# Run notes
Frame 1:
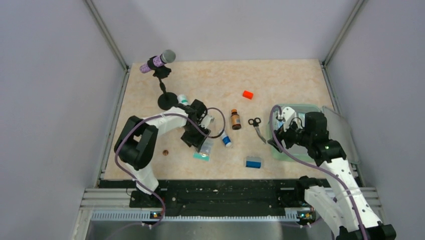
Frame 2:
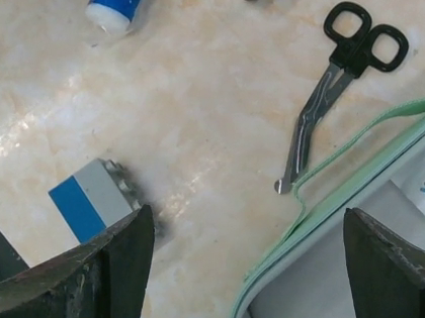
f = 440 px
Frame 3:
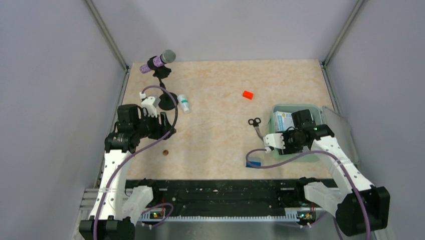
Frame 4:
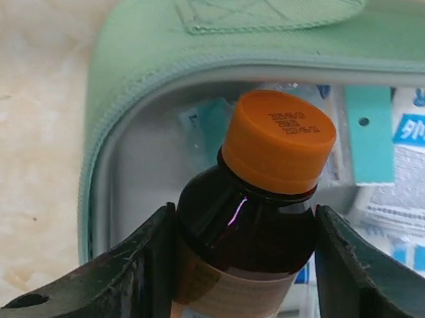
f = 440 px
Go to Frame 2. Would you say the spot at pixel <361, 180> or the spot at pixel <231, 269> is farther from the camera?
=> The spot at pixel <231, 269>
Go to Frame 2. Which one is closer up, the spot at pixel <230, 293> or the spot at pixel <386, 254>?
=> The spot at pixel <386, 254>
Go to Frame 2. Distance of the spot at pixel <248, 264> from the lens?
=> 29.5 cm
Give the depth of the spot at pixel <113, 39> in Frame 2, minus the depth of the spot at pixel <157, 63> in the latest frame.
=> 22.0 cm
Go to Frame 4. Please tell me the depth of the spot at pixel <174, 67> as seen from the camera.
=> 10.8 cm
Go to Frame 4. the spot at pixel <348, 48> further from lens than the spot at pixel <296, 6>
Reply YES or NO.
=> NO
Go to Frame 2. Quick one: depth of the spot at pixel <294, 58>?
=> 31.1 cm
